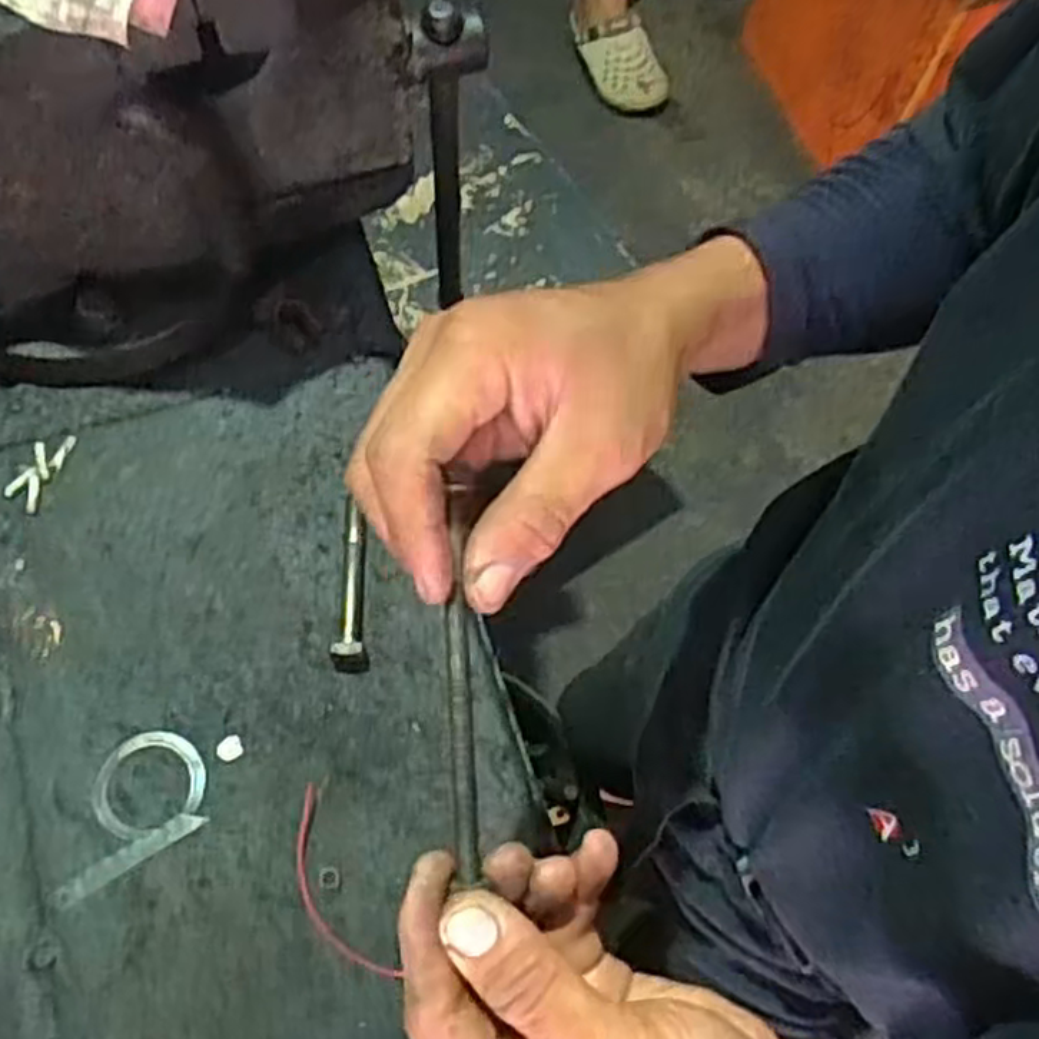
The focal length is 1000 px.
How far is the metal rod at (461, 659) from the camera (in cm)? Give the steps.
Endpoints: (454, 482), (466, 887)
Actual size ≈ 12.6 cm
Apparent size = sqrt((466 - 454)^2 + (887 - 482)^2) = 405 px
Distance = focal length * actual size / apparent size = 1000 * 12.6 / 405 = 31.1 cm
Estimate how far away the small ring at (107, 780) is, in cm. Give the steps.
Endpoints: (92, 787), (206, 787)
Actual size ≈ 6.8 cm
Apparent size = 206 - 92 = 114 px
Distance = focal length * actual size / apparent size = 1000 * 6.8 / 114 = 59.6 cm
